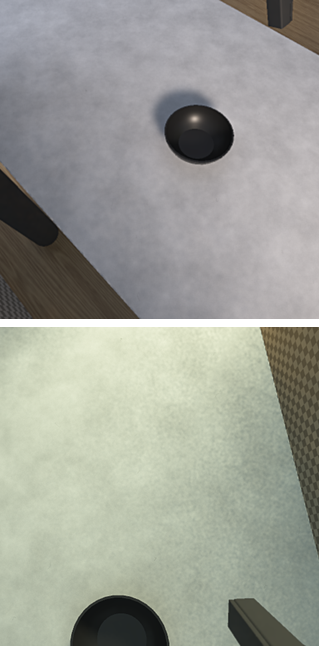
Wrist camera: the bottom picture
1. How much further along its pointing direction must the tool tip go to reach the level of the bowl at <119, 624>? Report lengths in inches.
11.3 inches more.
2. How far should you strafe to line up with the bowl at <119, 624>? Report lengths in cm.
1.9 centimetres to the right, roughly.
